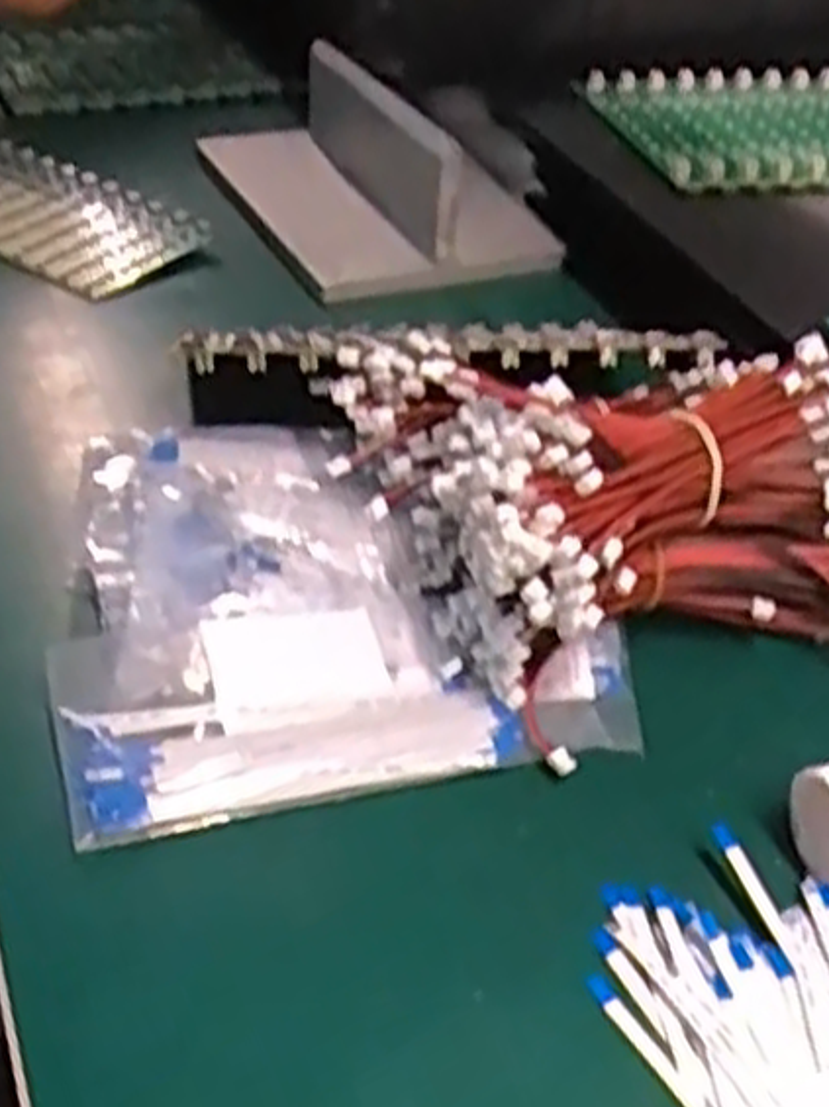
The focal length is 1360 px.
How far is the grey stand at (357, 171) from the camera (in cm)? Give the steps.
Edges: (312, 42), (527, 275)
True size ≈ 16.8 cm
Size in the image = √((527 − 312)² + (275 − 42)²) = 317 px
Distance from the camera = focal length × true size ÷ size in the image = 1360 × 16.8 ÷ 317 = 72.1 cm
